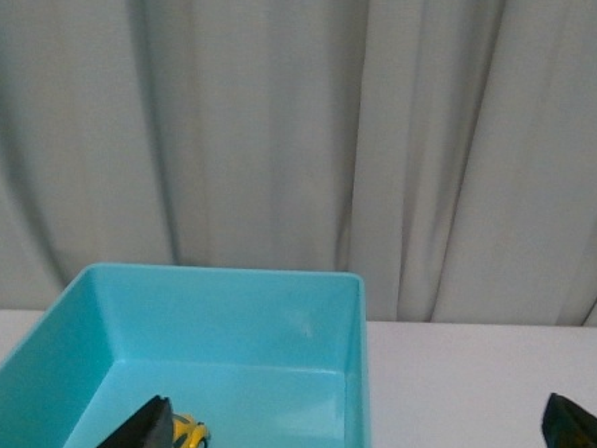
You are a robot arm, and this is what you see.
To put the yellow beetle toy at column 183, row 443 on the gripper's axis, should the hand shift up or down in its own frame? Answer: down
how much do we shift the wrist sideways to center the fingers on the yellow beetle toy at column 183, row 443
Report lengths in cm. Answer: 9.2 to the left
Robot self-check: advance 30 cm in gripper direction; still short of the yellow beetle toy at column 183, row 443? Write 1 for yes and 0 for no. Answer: 0
